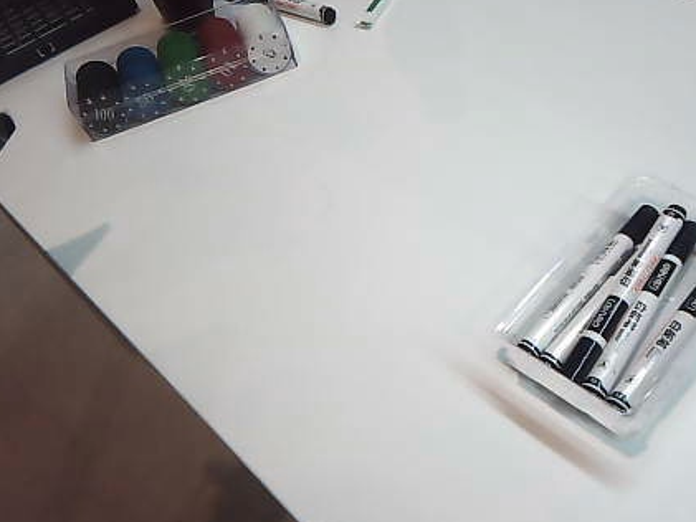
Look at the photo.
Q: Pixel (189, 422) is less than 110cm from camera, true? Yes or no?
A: Yes
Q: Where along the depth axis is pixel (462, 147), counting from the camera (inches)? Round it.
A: Roughly 24in.
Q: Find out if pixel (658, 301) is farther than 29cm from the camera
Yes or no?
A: Yes
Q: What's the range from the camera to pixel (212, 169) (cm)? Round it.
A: Estimated at 65cm.
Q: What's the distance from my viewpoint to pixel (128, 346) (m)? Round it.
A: Around 0.55m.
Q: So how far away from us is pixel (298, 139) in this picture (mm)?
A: Close to 650mm.
